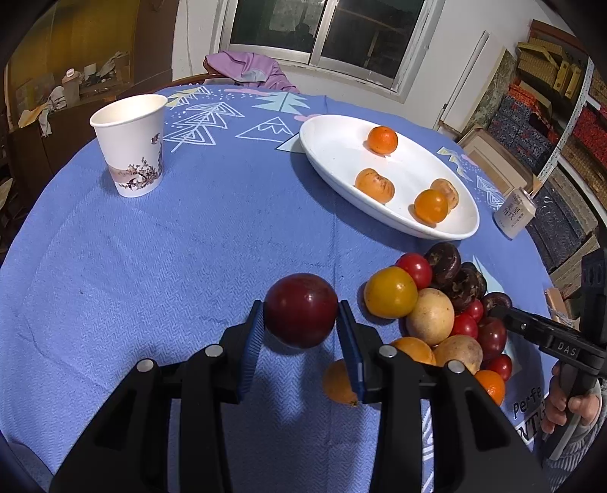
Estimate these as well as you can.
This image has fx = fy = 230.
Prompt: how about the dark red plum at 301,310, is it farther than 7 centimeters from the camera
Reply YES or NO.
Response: YES

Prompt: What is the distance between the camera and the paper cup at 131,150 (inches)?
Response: It's about 5.6 inches away.

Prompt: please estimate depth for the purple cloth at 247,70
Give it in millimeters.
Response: Approximately 771 millimeters.

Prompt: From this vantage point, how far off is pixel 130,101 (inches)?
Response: It's 5.6 inches away.

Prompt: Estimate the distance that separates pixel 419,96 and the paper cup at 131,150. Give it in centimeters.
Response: Estimated: 156.3 centimeters.

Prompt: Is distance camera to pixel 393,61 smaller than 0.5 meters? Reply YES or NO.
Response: NO

